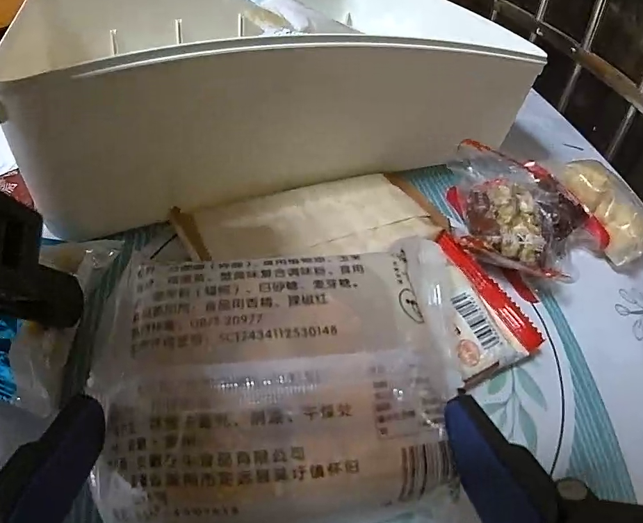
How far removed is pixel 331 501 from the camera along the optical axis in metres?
0.091

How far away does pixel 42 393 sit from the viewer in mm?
119

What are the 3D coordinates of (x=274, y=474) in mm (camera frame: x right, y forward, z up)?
(-10, 91, -50)

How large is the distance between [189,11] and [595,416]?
41.6cm

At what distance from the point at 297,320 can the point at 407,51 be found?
0.139 m

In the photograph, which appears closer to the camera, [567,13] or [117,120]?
[117,120]

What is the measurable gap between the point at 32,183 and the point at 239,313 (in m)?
0.113

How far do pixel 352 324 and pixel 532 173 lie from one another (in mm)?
181

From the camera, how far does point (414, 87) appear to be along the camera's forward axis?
19.9cm

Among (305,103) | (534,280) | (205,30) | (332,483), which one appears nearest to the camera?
(332,483)

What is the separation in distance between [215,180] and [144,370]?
0.107 metres

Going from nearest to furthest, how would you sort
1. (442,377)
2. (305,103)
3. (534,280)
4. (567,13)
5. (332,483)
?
(332,483) → (442,377) → (305,103) → (534,280) → (567,13)

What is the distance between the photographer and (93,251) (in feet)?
0.534

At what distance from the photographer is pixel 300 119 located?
0.184 m

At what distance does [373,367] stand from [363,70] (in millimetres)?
133

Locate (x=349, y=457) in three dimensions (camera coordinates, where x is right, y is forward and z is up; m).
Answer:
(0.008, 0.095, -0.047)

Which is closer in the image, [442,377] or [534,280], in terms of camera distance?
[442,377]

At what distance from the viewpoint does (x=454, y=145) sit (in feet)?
0.833

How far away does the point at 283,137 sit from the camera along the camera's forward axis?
18.7 cm

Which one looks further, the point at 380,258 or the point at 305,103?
the point at 305,103

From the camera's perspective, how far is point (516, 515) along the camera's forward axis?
0.230 feet

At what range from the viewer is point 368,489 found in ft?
0.304

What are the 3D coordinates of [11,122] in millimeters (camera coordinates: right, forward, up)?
(-111, 120, 53)
